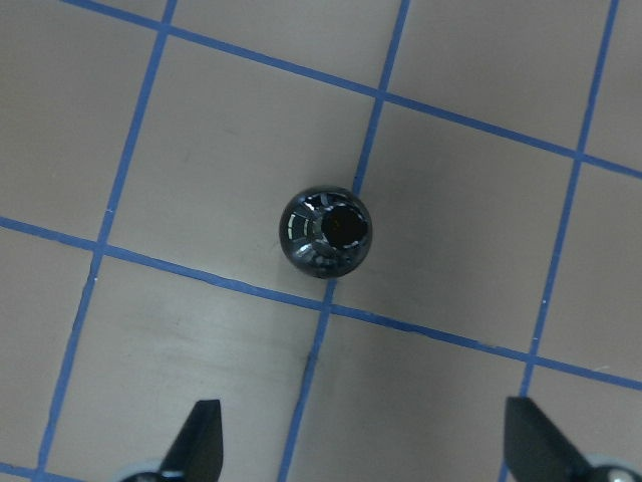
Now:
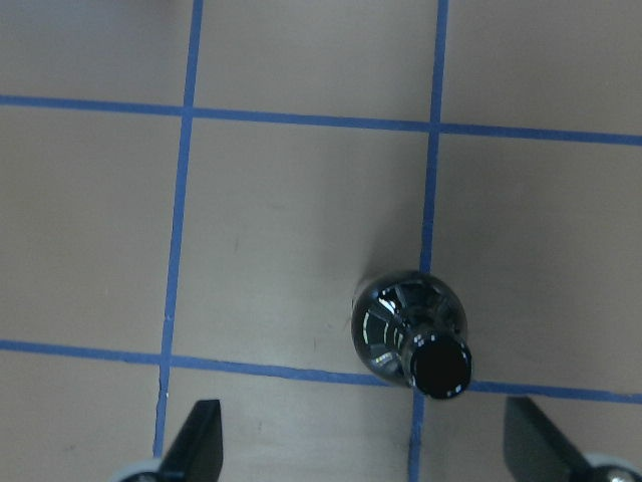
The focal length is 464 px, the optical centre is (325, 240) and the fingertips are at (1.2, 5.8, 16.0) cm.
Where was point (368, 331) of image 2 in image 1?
[293, 229]
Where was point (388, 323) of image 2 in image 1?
[308, 219]
